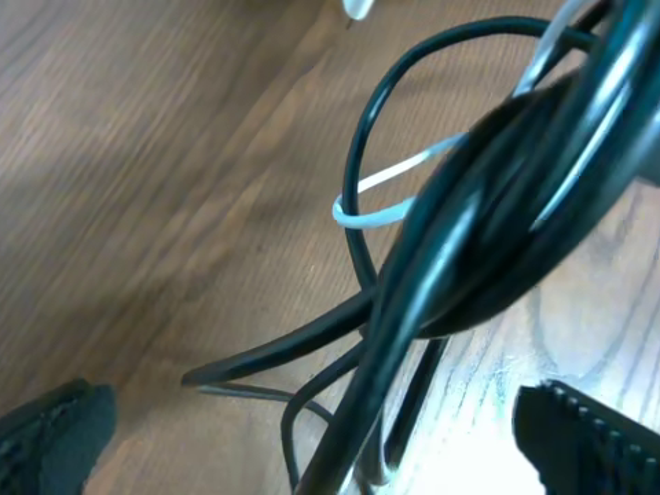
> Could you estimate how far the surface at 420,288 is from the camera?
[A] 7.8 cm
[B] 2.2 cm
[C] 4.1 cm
A
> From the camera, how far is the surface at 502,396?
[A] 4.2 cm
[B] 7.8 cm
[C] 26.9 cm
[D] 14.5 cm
C
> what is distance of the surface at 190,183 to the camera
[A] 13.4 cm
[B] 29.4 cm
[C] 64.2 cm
B
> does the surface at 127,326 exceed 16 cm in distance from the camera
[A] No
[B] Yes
B
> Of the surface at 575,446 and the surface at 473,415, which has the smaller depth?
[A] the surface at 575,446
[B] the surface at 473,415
A
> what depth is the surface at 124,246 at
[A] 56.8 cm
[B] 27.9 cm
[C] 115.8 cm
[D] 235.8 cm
B
